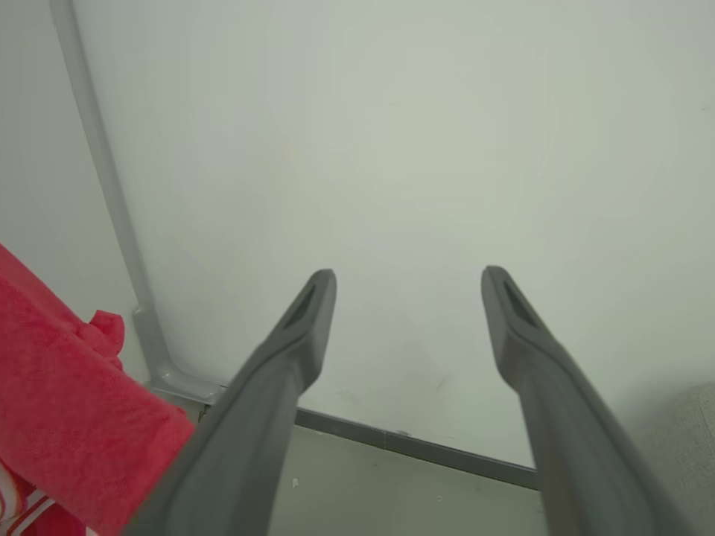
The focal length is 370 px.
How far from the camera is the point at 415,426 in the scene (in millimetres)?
631

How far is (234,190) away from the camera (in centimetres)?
58.1

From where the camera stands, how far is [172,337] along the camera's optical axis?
797 millimetres

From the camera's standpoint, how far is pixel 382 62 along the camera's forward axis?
16.52 inches

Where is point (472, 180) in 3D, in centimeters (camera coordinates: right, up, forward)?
(13.8, 10.5, 43.0)

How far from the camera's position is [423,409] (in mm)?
609

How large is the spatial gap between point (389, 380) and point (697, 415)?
40.2 centimetres

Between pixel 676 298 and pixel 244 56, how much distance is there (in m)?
0.61

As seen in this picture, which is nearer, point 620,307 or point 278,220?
point 620,307

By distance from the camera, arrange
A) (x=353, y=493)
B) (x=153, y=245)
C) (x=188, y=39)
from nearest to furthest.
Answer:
(x=188, y=39), (x=353, y=493), (x=153, y=245)

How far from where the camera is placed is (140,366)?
761mm

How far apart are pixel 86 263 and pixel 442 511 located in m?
0.71

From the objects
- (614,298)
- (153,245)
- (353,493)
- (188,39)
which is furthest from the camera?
(153,245)

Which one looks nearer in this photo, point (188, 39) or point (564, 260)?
point (564, 260)

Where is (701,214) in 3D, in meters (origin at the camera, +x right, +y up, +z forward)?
(0.357, 0.056, 0.343)

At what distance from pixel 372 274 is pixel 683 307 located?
1.264 feet

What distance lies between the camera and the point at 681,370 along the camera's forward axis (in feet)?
1.35

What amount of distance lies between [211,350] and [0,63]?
21.64 inches

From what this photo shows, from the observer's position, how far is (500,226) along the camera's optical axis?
1.437 feet

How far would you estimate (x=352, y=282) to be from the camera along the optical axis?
1.843ft

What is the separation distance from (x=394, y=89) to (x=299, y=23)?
5.61 inches

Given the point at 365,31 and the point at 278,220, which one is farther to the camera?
the point at 278,220

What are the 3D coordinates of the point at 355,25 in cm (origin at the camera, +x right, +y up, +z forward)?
(-0.2, 27.8, 41.5)
